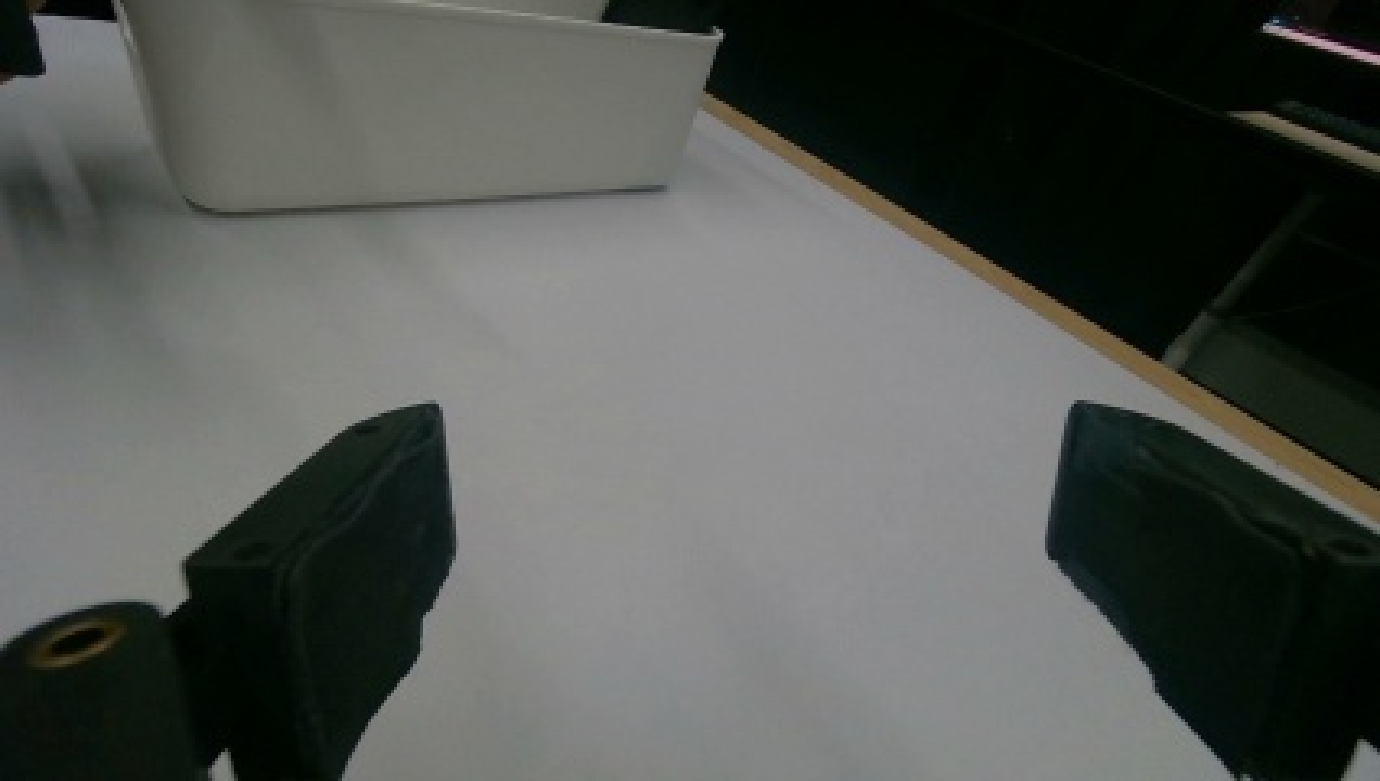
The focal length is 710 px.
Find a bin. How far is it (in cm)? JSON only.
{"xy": [408, 105], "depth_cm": 31.2}
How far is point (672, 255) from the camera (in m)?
0.383
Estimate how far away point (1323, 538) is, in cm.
6.4
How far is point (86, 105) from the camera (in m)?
0.342
